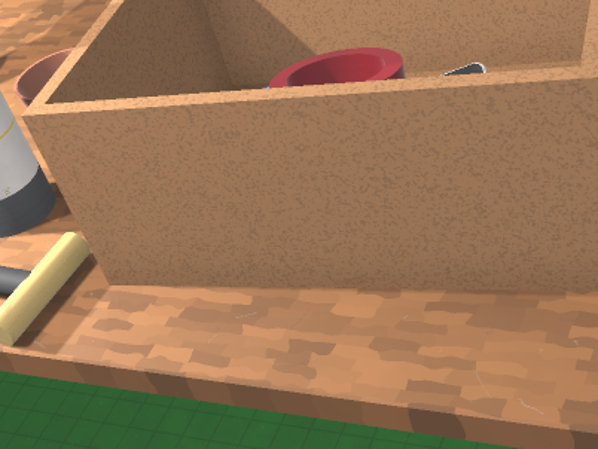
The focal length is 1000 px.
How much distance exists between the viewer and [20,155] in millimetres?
894

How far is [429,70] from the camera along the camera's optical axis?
0.945m

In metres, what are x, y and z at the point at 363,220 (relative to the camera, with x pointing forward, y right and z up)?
(0.698, 0.045, 0.003)

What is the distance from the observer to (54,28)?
49.32 inches

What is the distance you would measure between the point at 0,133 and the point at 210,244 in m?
0.243

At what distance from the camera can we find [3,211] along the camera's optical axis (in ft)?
2.963

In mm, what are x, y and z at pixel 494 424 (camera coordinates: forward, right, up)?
(626, 123, -126)

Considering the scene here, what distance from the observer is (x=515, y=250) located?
26.65 inches

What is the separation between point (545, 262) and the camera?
67.7 centimetres

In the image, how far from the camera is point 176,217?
749mm

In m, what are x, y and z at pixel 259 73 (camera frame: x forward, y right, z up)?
(1.002, -0.039, 0.149)

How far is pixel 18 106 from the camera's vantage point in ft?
3.666

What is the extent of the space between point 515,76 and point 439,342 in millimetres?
191

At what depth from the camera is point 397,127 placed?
636 mm
